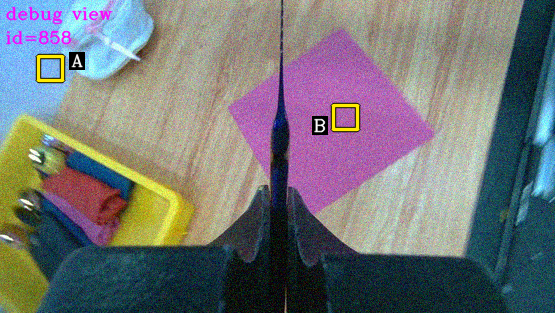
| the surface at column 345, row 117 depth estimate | 36.7 cm |
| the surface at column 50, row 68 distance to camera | 51.3 cm |
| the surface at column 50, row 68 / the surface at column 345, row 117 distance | 54.1 cm |
